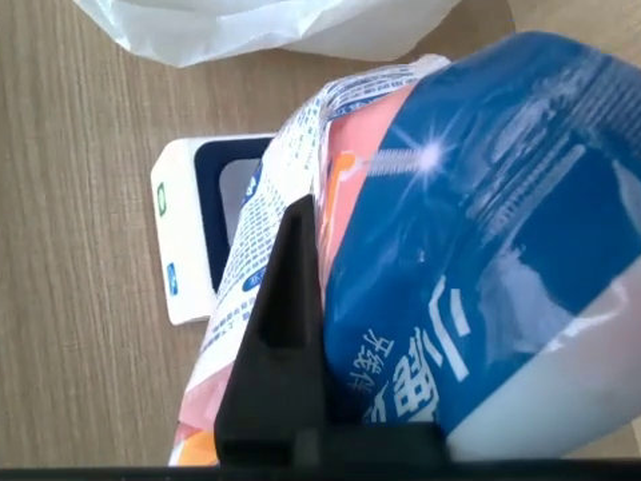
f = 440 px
d_depth(the surface at 480,38, the surface at 126,420): 0.209 m
depth to the scanner at pixel 202,219: 0.217 m
the surface at 286,283 distance from lens: 0.087 m
